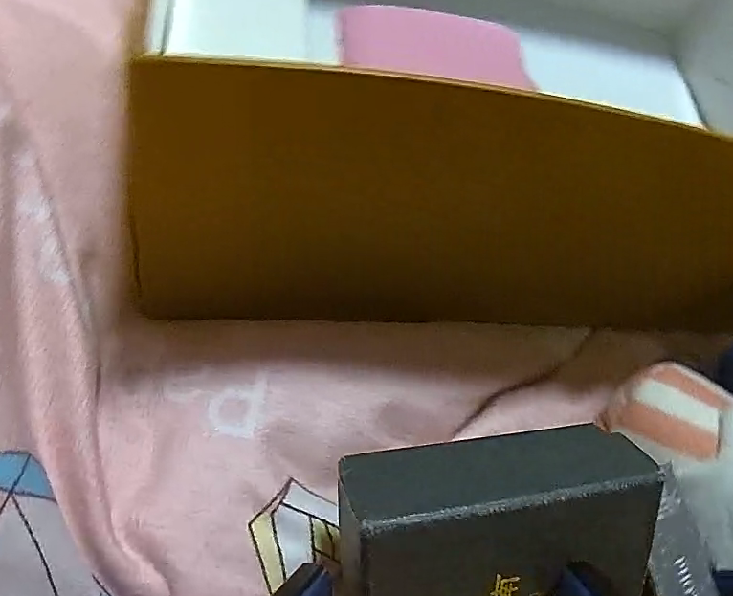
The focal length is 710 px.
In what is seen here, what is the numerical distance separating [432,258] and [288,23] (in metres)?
0.134

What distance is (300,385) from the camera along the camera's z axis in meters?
0.208

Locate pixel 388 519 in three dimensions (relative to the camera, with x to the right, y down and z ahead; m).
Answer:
(0.004, 0.043, 0.134)

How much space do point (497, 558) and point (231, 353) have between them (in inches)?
4.31

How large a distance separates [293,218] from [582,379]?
124 mm

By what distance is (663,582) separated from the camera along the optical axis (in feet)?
0.554

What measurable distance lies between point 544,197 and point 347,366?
0.079 metres

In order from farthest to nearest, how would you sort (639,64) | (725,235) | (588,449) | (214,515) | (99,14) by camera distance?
(639,64) > (99,14) > (725,235) > (214,515) > (588,449)

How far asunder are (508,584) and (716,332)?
0.647 feet

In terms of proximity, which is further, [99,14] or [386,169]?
[99,14]

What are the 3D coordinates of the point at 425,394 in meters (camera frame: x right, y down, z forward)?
(0.019, 0.031, 0.225)

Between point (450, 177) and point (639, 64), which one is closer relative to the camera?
point (450, 177)

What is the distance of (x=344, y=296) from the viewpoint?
23.3 cm

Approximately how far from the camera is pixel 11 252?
177mm

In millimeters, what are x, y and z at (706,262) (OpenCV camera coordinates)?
(121, -16, 238)

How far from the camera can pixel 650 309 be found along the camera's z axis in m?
0.266

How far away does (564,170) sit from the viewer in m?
0.190

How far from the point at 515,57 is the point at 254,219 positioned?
0.421ft

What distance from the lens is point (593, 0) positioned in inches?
14.94

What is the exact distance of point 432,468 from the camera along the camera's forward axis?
15.0 cm

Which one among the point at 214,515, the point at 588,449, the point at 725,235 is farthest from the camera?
the point at 725,235

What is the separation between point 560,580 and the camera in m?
0.143

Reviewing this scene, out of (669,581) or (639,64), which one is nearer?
(669,581)
